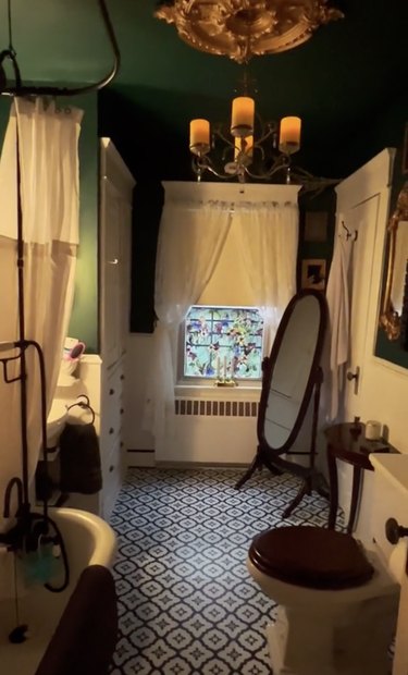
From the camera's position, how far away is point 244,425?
3.73 m

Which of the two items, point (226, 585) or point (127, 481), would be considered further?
point (127, 481)

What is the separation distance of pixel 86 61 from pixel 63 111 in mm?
627

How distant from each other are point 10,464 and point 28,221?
923 mm

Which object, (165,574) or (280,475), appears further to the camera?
(280,475)

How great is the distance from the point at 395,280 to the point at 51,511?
196 cm

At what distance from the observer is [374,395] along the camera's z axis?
260 centimetres

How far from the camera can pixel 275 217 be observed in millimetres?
3521

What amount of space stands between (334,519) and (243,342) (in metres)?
1.65

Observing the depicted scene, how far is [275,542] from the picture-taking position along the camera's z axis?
5.88 ft

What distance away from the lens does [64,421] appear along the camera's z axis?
2307 millimetres

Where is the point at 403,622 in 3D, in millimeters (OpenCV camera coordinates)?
(486, 694, 1089)

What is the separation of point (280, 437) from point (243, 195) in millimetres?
1901

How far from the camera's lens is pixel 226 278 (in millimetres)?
3635

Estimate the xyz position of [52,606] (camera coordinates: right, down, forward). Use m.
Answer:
(-0.60, 1.08, 1.78)

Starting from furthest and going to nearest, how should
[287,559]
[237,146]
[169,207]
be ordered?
[169,207] → [237,146] → [287,559]

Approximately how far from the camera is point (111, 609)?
1263 millimetres

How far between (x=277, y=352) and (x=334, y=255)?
2.74ft

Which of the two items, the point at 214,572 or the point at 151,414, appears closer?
the point at 214,572

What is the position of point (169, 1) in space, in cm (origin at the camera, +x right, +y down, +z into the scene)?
(-13, -126, 168)

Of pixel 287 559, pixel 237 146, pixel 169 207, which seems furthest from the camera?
pixel 169 207

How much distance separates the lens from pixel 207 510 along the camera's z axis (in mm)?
3092

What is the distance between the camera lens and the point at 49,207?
172cm
